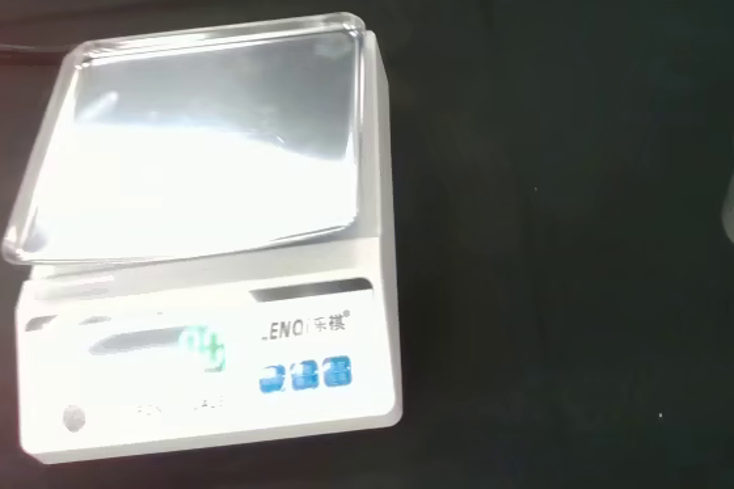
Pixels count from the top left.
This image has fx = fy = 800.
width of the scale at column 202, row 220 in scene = 20 cm.
